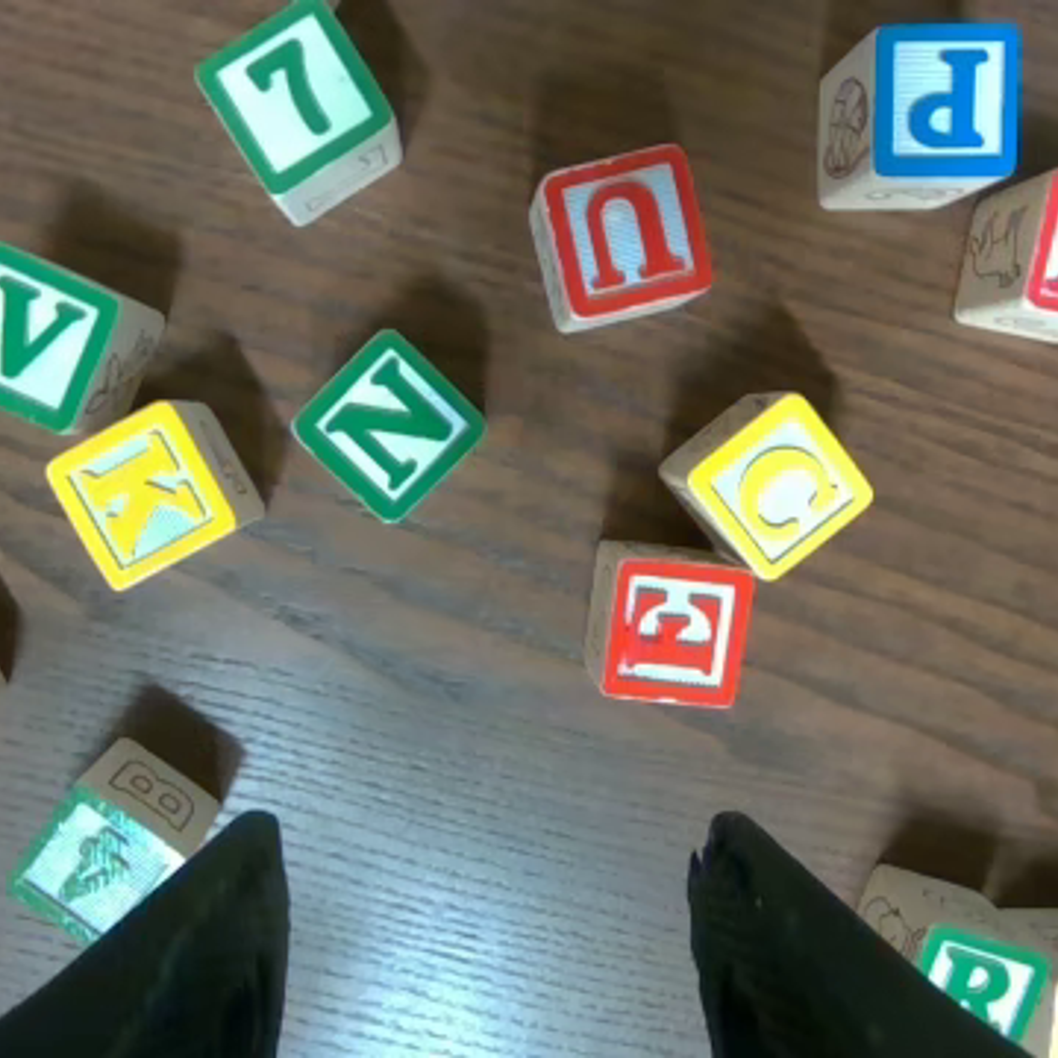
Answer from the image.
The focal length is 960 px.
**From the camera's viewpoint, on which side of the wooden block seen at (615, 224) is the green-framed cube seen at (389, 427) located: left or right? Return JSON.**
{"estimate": "left"}

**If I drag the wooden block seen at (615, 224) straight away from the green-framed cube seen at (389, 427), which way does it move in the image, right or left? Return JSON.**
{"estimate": "right"}

